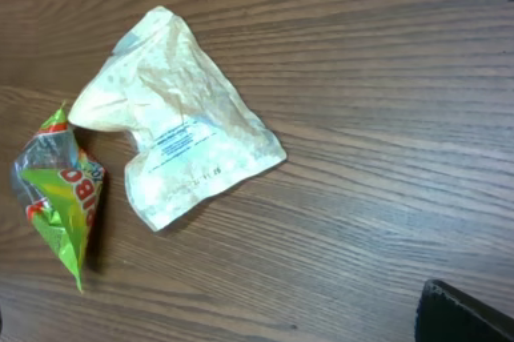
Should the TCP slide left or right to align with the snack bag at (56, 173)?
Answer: left
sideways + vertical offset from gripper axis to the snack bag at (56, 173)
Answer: left by 5.6 in, then down by 4.9 in
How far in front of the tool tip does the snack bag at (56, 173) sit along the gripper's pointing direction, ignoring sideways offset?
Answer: about 11.3 in
